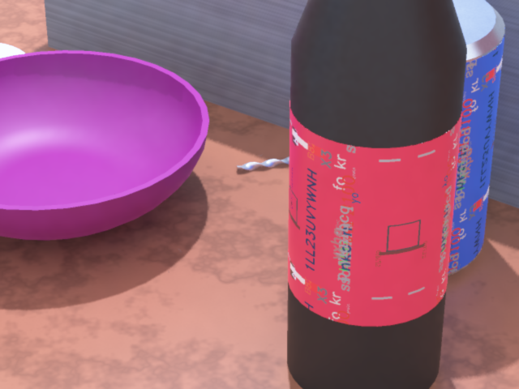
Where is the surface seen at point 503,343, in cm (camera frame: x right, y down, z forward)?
(9.7, 5.9, 57.9)

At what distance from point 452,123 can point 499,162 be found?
0.552 feet

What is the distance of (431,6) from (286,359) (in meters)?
0.167

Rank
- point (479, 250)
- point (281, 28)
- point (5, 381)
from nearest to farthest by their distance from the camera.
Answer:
point (5, 381)
point (479, 250)
point (281, 28)

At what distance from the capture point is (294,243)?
52.6cm

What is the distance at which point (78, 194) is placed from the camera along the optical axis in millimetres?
663

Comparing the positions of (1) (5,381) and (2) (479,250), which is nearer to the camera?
(1) (5,381)

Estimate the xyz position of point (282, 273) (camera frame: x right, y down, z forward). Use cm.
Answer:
(1.0, 3.4, 61.8)

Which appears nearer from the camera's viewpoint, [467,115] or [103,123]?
[467,115]

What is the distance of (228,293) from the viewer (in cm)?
60.6

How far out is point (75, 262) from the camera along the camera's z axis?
2.050 ft

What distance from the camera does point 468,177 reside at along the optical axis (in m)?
0.587

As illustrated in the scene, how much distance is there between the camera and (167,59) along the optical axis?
74.6 cm

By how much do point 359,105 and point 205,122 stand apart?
0.185 meters

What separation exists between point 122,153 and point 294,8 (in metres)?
0.107

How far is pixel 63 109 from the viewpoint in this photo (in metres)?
0.709

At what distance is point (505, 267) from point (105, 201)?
0.173 meters

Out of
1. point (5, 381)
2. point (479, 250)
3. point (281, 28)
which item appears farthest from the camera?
point (281, 28)

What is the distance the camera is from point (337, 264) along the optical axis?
1.679 ft

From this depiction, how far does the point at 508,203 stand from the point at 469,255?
2.31 inches

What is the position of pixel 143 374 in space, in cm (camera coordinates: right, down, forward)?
(-4.5, 7.0, 56.3)

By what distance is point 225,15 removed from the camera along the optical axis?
70.9cm
